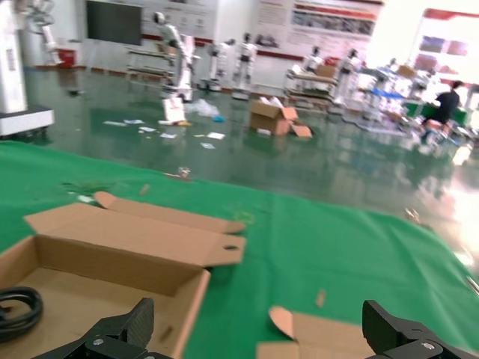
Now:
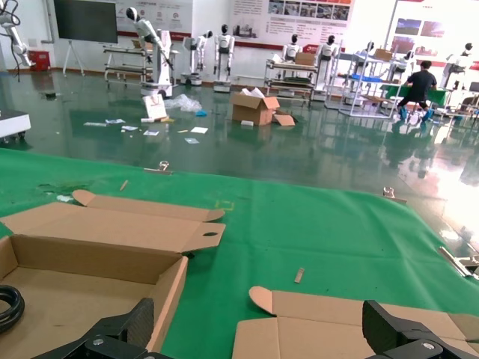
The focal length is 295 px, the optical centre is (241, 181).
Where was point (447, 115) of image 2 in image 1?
[468, 136]
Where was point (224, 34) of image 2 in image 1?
[246, 42]
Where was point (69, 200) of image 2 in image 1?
[91, 201]
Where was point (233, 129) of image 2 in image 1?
[249, 136]
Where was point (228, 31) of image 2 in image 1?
[250, 39]
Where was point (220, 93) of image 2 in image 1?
[238, 100]
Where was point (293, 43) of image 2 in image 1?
[314, 54]
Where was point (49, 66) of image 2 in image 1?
[74, 64]
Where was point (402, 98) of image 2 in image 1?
[423, 116]
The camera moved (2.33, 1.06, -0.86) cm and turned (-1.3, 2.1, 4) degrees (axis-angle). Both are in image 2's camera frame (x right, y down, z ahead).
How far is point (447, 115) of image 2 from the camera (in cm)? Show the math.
Same point in image 1: (468, 136)
Lens distortion: small
Without the rotation = (468, 136) rotated by (1.3, -2.1, -4) degrees = (448, 115)
Disparity in x = 448 − 447 = 1 px, too small to triangulate
Depth ≈ 571.8 cm
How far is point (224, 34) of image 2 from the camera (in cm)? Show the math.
Same point in image 1: (246, 42)
Lens distortion: small
Without the rotation = (246, 42) rotated by (1.3, -2.1, -4) degrees = (225, 34)
Disparity in x = 225 − 224 = 1 px, too small to triangulate
Depth ≈ 635.9 cm
